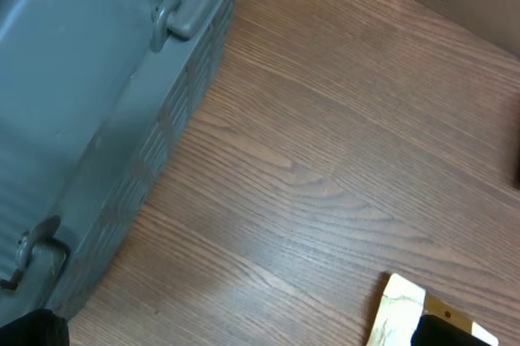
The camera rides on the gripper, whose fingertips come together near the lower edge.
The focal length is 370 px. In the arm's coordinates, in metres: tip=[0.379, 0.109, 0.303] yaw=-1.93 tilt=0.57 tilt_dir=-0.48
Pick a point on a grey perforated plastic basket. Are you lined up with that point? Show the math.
Grey perforated plastic basket: at (39, 91)
Where the gripper would land: (213, 262)
Offset right in the picture ≈ -0.191 m
Offset up in the picture ≈ 0.182 m
Picture right, in the arm's axes = (cos(yaw), sin(yaw)) = (cos(-1.93), sin(-1.93)) = (-0.352, -0.936)
Picture up, in the arm's axes = (-sin(yaw), cos(yaw)) = (0.936, -0.352)
Move = offset right · picture right + offset up · picture up = -0.191 · (-0.352, -0.936) + 0.182 · (0.936, -0.352) = (0.238, 0.115) m
Goal = tip + move = (0.379, 0.109) + (0.238, 0.115) = (0.617, 0.224) m
Distance to move = √(0.238² + 0.115²) = 0.264 m
Lined up (within 0.02 m)? 0.264 ≥ 0.02, so no
